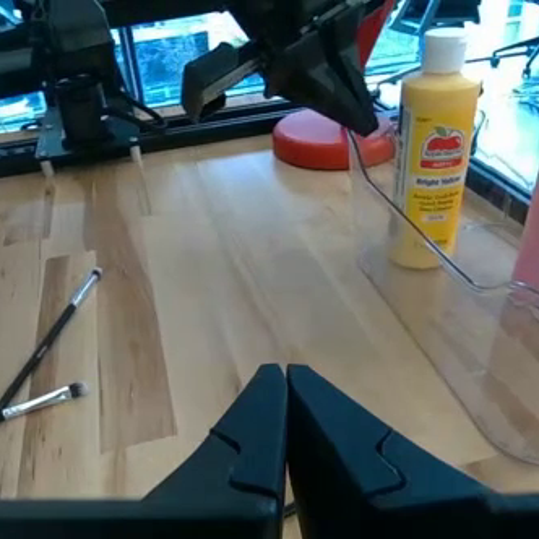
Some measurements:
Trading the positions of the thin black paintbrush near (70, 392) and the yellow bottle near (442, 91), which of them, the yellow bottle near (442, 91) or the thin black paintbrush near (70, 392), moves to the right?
the thin black paintbrush

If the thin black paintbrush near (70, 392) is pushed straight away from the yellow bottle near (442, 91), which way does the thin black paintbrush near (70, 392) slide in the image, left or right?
left

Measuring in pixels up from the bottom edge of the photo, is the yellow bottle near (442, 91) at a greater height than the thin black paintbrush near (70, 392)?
yes

